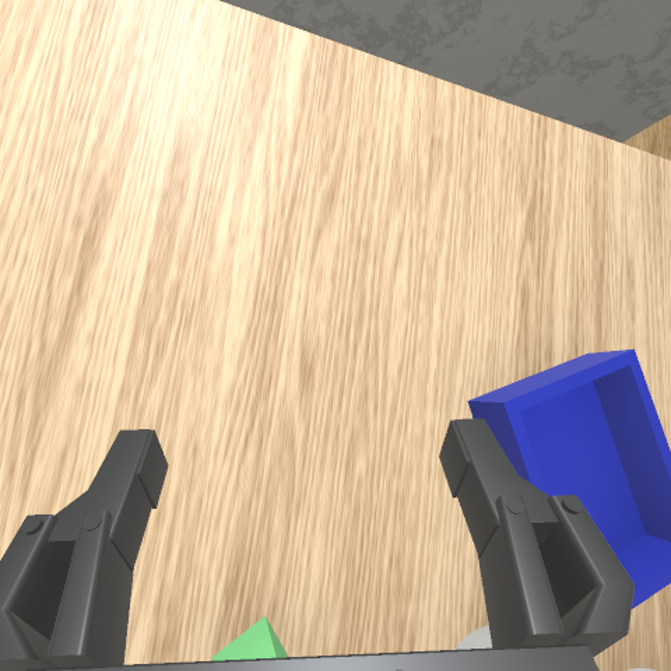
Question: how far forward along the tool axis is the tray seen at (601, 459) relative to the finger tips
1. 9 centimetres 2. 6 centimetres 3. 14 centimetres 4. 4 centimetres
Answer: 4

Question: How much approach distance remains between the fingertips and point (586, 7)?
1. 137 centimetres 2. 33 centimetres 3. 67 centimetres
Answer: 2

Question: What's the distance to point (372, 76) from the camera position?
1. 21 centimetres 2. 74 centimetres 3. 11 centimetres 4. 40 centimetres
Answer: 1

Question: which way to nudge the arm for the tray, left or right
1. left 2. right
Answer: 2

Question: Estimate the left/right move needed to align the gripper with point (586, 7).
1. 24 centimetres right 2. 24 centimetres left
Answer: 1

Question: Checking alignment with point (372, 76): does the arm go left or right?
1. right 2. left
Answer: 1

